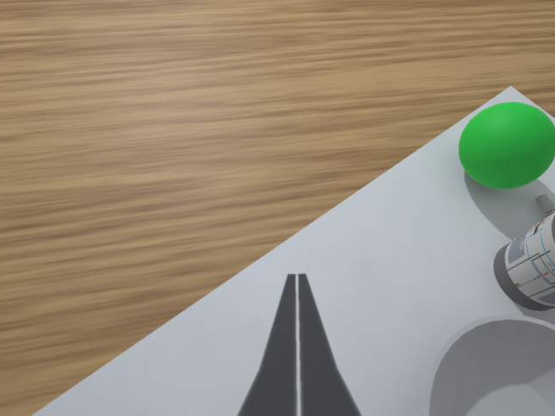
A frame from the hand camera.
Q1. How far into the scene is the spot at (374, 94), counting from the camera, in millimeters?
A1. 344 mm.

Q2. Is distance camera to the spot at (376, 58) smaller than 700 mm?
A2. Yes.

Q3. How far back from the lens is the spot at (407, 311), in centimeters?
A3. 24.6 cm.

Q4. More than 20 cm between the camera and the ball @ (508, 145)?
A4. Yes.

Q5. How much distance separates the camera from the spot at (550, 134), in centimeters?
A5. 24.4 cm.

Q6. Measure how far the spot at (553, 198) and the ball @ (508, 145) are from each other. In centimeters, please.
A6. 9.1 cm.

